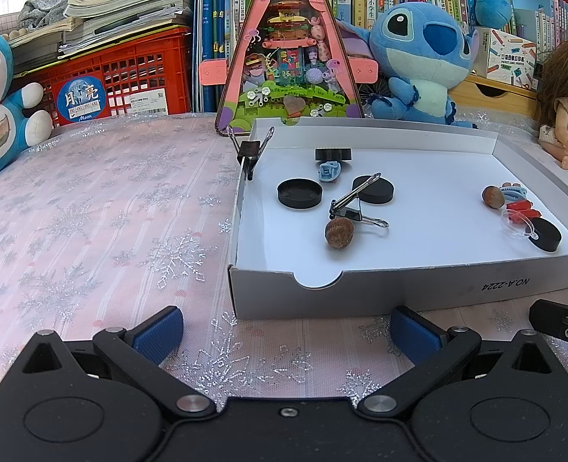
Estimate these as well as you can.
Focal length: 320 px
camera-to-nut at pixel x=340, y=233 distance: 18.7 cm.
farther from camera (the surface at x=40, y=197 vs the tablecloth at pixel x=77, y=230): The surface at x=40, y=197.
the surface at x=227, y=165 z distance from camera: 29.7 cm.
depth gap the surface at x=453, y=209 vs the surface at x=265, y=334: 8.7 cm.
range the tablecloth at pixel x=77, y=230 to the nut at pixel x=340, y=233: 19.9 cm.
